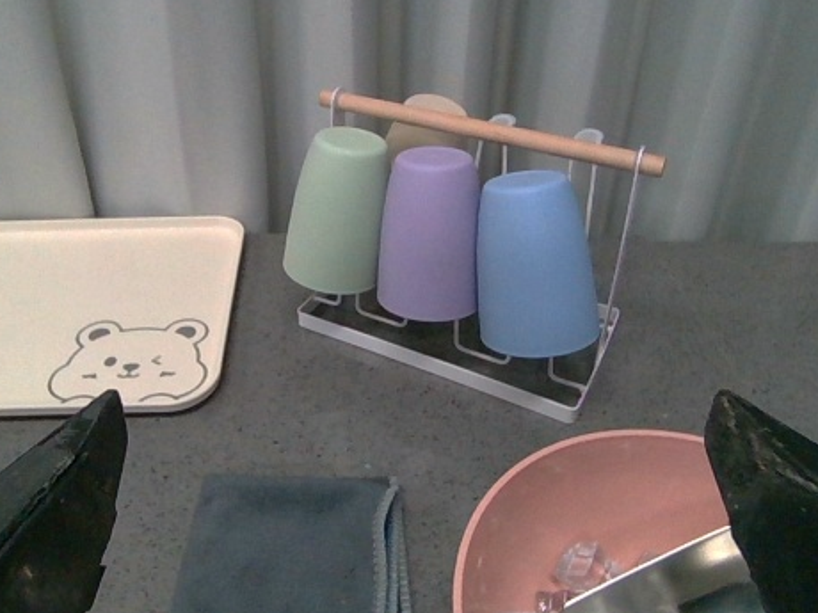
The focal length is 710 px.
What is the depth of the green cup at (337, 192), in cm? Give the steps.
Real size ≈ 12.0 cm
Endpoints: (327, 291), (344, 127)
Size in the image = sqrt((344 - 327)^2 + (291 - 127)^2) = 165 px
Depth = focal length * real size / size in the image = 710 * 12.0 / 165 = 51.6 cm
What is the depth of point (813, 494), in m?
0.079
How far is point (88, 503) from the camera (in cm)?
8.6
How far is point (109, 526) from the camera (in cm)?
9.4
